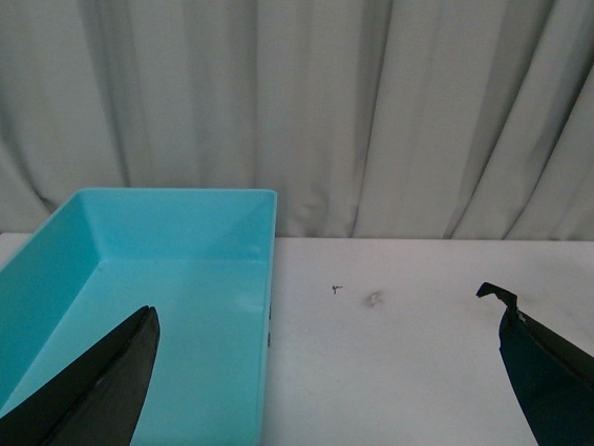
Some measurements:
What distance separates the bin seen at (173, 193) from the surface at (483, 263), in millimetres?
About 413 millimeters
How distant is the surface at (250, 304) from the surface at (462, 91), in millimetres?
About 336 millimeters
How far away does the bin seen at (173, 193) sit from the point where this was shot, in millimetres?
About 493 millimeters
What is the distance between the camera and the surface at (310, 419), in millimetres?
About 360 millimeters
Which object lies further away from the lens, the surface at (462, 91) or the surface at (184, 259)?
The surface at (184, 259)
